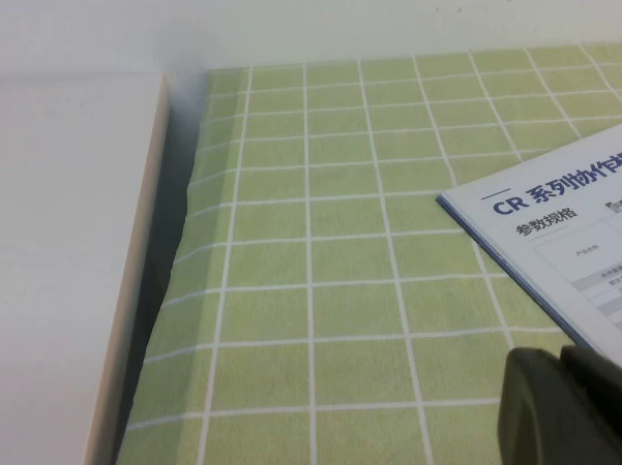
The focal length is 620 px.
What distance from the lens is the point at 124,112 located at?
1.978 ft

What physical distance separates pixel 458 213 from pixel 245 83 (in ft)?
0.971

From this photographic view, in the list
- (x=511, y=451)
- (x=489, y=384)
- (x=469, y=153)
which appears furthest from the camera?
(x=469, y=153)

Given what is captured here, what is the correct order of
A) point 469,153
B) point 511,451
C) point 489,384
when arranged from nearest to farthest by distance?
1. point 511,451
2. point 489,384
3. point 469,153

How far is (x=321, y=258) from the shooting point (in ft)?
1.369

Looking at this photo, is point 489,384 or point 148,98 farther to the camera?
point 148,98

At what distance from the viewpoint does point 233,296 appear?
1.303ft

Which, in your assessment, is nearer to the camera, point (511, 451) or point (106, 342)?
point (511, 451)

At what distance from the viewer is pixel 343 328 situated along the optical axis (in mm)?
366

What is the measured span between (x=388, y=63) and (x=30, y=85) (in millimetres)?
380

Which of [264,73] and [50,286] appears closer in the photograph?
[50,286]

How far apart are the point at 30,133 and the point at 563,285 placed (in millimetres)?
479

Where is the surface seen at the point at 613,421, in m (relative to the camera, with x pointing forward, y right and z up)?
(0.089, 0.043, -0.027)

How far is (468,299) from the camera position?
375 mm

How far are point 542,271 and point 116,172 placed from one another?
34.0cm

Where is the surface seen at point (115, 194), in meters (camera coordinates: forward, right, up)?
(0.495, -0.155, 0.030)

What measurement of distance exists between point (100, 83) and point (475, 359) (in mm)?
497

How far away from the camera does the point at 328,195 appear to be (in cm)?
47.3

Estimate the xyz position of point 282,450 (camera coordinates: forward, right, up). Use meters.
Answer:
(0.308, -0.014, -0.107)

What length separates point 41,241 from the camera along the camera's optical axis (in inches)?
17.97

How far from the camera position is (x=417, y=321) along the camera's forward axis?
36.5 centimetres

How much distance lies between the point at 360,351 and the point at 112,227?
218 mm

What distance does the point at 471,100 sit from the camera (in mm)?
563
